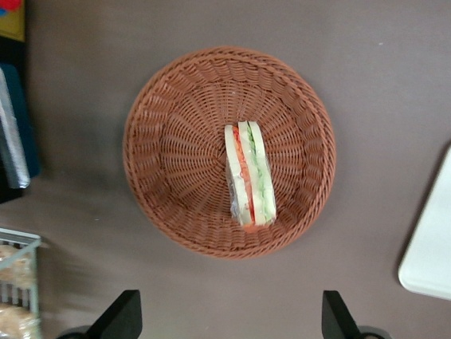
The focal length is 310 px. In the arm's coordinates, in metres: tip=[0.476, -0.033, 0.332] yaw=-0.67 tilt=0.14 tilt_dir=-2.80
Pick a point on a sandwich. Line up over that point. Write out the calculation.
Sandwich: pixel (250, 183)
Spot straight below the gripper: (259, 185)
Offset right in the picture ~ -0.012 m
Offset up in the picture ~ 0.003 m
Picture right, in the arm's axes = (cos(yaw), sin(yaw)) = (cos(-0.67), sin(-0.67)) = (0.784, -0.621)
Picture up, in the arm's axes = (-sin(yaw), cos(yaw)) = (0.621, 0.784)
Move = offset right * picture right + offset up * picture up = -0.012 * (0.784, -0.621) + 0.003 * (0.621, 0.784) = (-0.008, 0.010) m
New position = tip + move = (0.476, -0.033) + (-0.008, 0.010) = (0.468, -0.023) m
Distance to move = sqrt((-0.008)**2 + 0.010**2) = 0.013 m
Lined up to begin with (within 0.02 m)? 0.013 < 0.02, so yes
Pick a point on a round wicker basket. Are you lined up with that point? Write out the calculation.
Round wicker basket: pixel (213, 88)
Spot straight below the gripper: (259, 185)
Offset right in the picture ~ -0.071 m
Offset up in the picture ~ 0.120 m
Picture right, in the arm's axes = (cos(yaw), sin(yaw)) = (cos(-0.67), sin(-0.67)) = (0.784, -0.621)
Picture up, in the arm's axes = (-sin(yaw), cos(yaw)) = (0.621, 0.784)
Move = offset right * picture right + offset up * picture up = -0.071 * (0.784, -0.621) + 0.120 * (0.621, 0.784) = (0.019, 0.138) m
New position = tip + move = (0.476, -0.033) + (0.019, 0.138) = (0.495, 0.105) m
Distance to move = sqrt(0.019**2 + 0.138**2) = 0.139 m
Lined up (within 0.02 m)? 0.139 >= 0.02, so no
